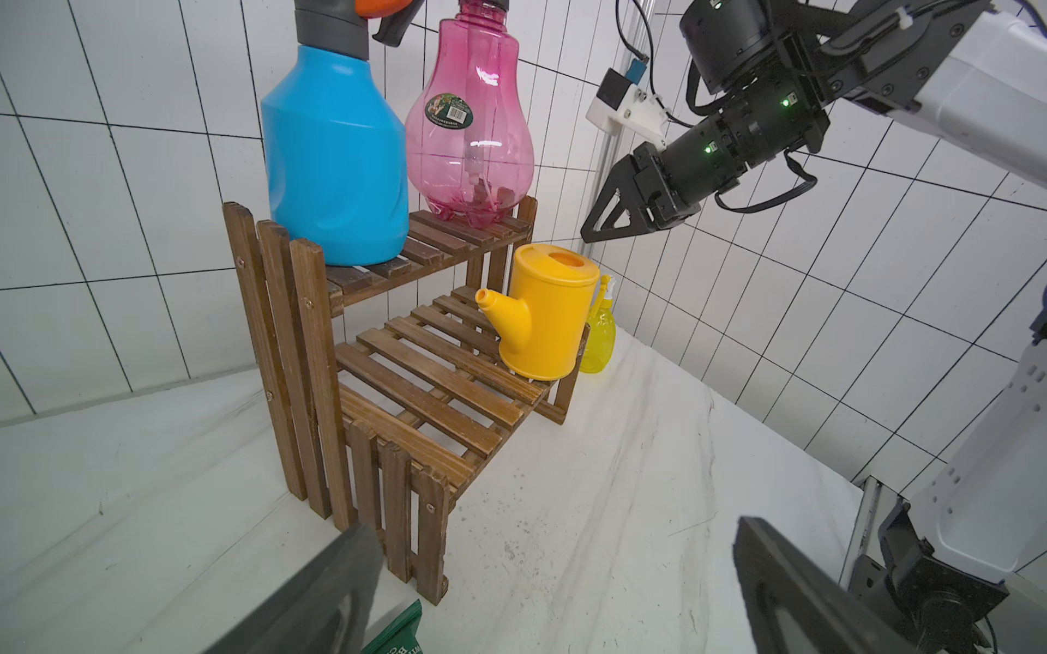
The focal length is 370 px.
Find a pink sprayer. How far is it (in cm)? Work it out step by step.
Location: (470, 151)
Edge pixels: (408, 116), (522, 110)
Apparent span = √((522 − 408)² + (116 − 110)²) = 114 px
Actual span ≈ 10.9 cm
Distance from the camera = focal length × actual span / apparent span = 370 × 10.9 / 114 = 35.4 cm
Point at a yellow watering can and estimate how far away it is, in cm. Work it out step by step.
Location: (536, 319)
Edge pixels: (476, 293), (584, 324)
Apparent span = √((584 − 476)² + (324 − 293)²) = 112 px
Actual span ≈ 12.0 cm
Distance from the camera = focal length × actual span / apparent span = 370 × 12.0 / 112 = 39.6 cm
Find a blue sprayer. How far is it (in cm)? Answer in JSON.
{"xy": [332, 130], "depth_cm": 23.1}
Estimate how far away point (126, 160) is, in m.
0.374
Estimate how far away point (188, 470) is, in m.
0.387
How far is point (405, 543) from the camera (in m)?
0.315
